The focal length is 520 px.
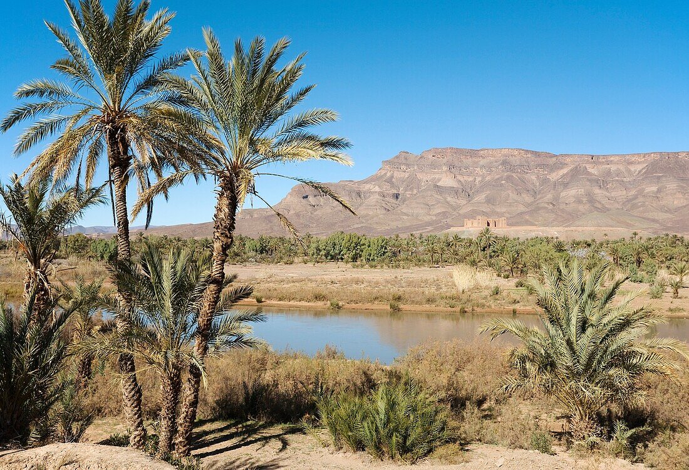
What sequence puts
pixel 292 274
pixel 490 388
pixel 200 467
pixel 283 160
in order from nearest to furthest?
pixel 200 467
pixel 283 160
pixel 490 388
pixel 292 274

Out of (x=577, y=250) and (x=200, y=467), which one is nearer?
(x=200, y=467)

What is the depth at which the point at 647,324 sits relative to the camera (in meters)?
10.1

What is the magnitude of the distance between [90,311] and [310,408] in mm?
5917

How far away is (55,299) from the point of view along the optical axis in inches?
415

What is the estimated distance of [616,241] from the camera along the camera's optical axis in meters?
67.8

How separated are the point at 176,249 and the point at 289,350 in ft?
35.8

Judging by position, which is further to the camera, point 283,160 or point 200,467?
point 283,160

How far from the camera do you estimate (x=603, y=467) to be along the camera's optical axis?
879 centimetres

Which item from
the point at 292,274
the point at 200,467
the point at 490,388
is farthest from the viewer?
the point at 292,274

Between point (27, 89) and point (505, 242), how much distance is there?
6471 cm

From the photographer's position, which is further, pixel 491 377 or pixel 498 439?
pixel 491 377

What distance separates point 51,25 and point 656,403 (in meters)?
14.9

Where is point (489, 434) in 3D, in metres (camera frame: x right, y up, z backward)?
(3.02, -4.15, -10.73)

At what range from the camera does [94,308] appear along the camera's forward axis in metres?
10.1

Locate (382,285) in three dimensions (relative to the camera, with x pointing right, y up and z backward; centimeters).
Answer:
(334, -444, -4544)

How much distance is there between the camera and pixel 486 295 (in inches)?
1499

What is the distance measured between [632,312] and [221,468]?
27.3 feet

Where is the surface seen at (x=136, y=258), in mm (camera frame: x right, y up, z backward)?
(-4796, -543, -11914)

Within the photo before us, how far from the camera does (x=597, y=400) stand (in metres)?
9.88

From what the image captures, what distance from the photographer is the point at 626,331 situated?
396 inches

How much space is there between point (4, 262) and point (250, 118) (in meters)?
54.2

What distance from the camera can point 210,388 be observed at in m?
13.2
